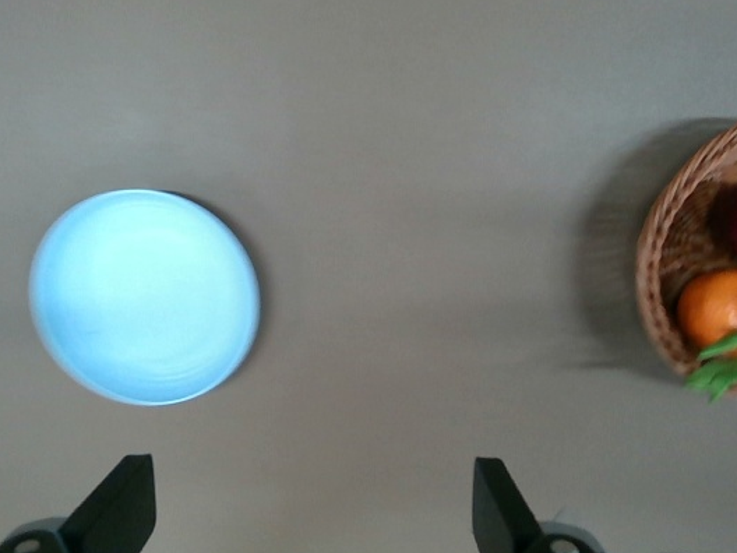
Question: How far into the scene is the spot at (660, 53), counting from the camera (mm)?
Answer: 477

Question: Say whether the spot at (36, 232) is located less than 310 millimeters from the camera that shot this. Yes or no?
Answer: No

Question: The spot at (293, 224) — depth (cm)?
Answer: 49.0

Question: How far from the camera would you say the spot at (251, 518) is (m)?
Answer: 0.546

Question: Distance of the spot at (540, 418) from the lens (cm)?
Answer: 53.7

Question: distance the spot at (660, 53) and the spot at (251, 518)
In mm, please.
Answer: 582

